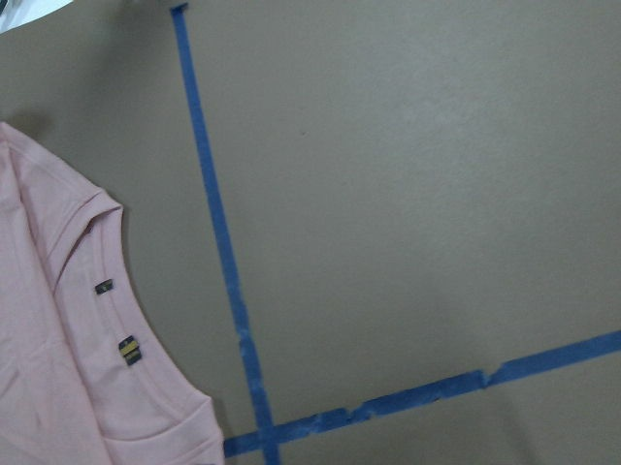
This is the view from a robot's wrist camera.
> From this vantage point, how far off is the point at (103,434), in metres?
Roughly 0.274m
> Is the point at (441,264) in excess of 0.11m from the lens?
Yes
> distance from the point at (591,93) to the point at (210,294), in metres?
Roughly 0.276m
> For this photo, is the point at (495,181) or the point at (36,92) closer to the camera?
The point at (495,181)
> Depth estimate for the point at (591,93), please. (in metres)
Roughly 0.284m
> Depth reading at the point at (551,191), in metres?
Roughly 0.269m
